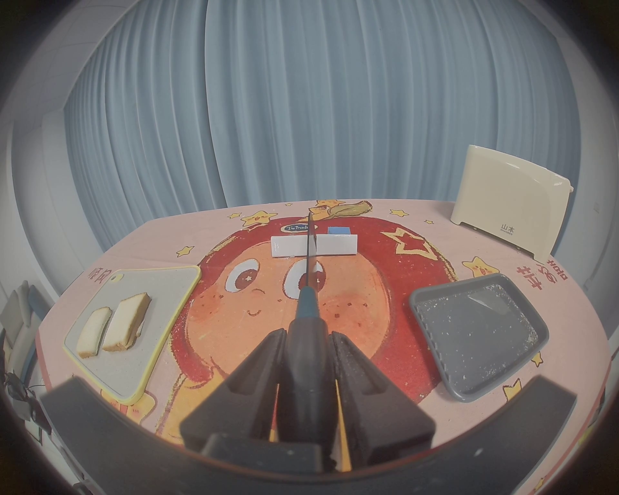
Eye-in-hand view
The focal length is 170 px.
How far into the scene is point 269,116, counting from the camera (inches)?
28.3

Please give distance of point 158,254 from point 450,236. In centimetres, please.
55.3

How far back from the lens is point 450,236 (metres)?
0.238

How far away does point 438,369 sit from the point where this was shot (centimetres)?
8.2

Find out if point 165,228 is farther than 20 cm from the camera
yes

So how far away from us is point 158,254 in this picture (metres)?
0.267

